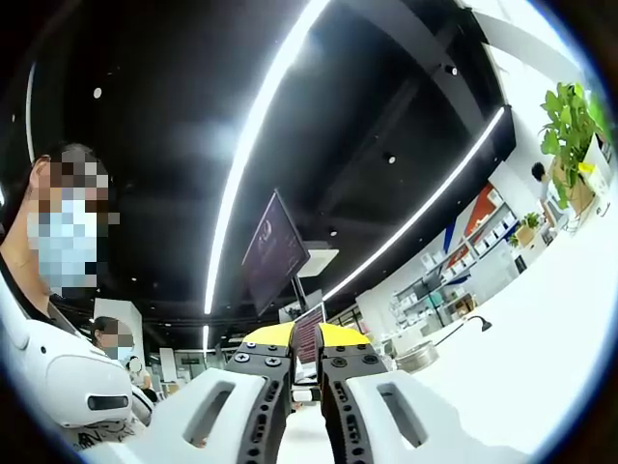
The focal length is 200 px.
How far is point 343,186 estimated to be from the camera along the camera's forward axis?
269.9cm

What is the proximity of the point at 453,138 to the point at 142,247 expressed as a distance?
5.260m

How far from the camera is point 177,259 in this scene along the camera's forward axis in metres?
2.817

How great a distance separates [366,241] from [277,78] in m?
3.284

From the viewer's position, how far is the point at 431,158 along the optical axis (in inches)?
105.36

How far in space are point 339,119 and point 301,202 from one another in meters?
1.205

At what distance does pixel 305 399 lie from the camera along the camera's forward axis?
25.2 centimetres

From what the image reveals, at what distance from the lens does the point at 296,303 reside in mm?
2159

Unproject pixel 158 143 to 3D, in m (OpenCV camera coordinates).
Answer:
(-1.509, -0.895, 1.533)

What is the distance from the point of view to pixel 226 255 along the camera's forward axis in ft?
10.043

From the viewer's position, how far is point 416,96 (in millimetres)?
1849

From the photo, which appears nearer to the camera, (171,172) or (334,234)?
(171,172)

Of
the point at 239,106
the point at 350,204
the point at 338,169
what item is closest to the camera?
the point at 239,106

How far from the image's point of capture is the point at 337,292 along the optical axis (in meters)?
5.064

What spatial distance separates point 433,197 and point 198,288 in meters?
4.739

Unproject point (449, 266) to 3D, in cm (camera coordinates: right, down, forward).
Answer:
(374.1, 92.1, 433.8)

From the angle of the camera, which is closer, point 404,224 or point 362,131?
point 362,131
